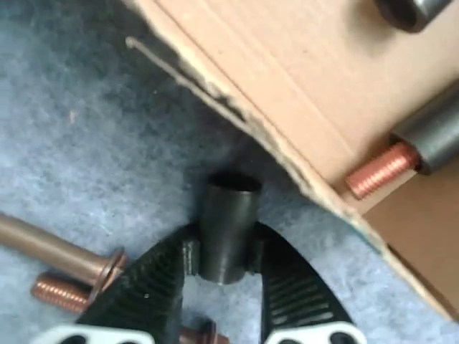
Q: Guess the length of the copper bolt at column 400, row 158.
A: 0.022 m
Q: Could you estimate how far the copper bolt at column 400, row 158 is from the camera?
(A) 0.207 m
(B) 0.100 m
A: (B) 0.100 m
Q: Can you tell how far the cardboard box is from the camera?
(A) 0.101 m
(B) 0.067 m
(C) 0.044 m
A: (A) 0.101 m
